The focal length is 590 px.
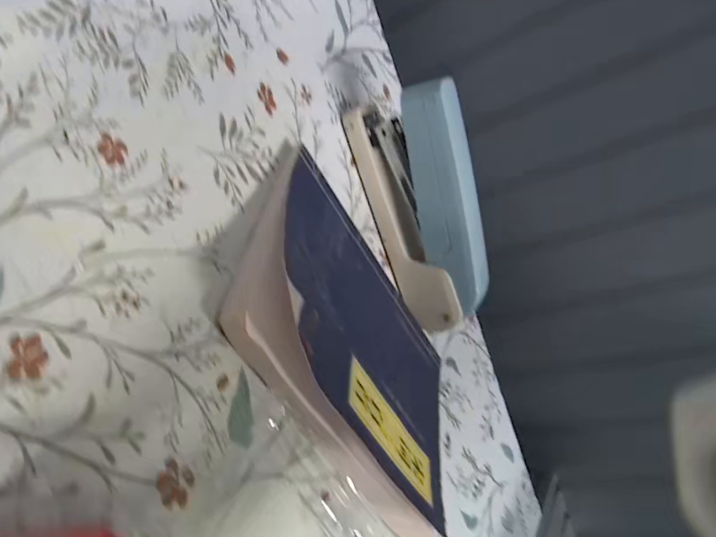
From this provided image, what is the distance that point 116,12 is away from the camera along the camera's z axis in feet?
0.809

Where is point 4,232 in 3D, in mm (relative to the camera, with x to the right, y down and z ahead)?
(-115, -11, 174)

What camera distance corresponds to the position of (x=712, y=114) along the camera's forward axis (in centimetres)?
52.8

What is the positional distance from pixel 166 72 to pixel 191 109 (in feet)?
0.063

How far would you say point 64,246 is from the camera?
194 millimetres

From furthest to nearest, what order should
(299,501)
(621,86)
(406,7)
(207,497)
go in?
(406,7)
(621,86)
(299,501)
(207,497)

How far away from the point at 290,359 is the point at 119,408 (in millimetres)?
90

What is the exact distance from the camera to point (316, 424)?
0.948 ft

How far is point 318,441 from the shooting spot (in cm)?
29.7

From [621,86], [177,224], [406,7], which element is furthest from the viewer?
[406,7]

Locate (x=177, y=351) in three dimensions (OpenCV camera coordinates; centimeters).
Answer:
(-7.4, 3.2, 23.1)

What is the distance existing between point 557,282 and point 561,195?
2.87 inches

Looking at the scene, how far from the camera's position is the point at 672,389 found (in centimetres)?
58.7

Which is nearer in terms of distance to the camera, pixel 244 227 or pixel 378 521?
pixel 244 227

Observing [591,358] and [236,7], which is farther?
[591,358]

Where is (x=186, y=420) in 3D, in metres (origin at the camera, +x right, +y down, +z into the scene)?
(-0.069, 0.058, 0.227)

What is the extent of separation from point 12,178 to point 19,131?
1.8 centimetres

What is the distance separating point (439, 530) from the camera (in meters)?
0.342

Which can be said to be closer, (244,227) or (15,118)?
(15,118)

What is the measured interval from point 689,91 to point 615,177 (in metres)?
0.072

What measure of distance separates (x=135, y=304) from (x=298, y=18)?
0.789ft

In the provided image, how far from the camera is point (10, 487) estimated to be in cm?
15.6

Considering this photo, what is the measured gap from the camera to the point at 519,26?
55.8cm
